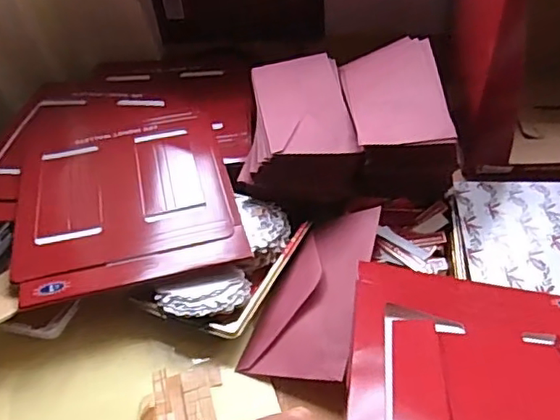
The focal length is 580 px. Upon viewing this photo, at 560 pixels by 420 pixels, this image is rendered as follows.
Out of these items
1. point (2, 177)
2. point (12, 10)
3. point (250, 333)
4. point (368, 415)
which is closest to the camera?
point (368, 415)

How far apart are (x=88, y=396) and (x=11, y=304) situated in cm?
10.6

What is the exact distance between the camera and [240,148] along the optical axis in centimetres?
64.0

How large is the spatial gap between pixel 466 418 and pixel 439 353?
0.062 meters

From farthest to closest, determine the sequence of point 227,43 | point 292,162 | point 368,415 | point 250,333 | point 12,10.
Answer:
point 227,43, point 12,10, point 292,162, point 250,333, point 368,415

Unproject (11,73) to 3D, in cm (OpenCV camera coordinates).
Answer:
(-35.8, -18.4, 78.6)

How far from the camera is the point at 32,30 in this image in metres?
0.774

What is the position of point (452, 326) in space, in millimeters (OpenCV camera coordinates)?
(120, 80, 401)

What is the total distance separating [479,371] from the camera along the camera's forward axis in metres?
0.355

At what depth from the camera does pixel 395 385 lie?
1.099 ft

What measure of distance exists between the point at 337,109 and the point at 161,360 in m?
0.310

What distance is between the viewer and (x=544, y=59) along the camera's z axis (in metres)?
0.784

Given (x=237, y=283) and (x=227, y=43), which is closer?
(x=237, y=283)

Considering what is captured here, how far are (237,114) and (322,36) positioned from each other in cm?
20.6

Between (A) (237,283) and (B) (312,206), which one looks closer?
(A) (237,283)

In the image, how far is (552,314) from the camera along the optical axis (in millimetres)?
431

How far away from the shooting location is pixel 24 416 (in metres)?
0.457

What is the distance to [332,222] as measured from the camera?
22.43 inches

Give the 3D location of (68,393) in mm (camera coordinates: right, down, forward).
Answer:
(-164, 143, 470)

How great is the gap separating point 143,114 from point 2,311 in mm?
295

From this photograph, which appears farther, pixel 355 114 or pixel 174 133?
pixel 174 133

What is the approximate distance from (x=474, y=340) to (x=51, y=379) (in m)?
0.329

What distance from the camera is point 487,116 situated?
58.4cm
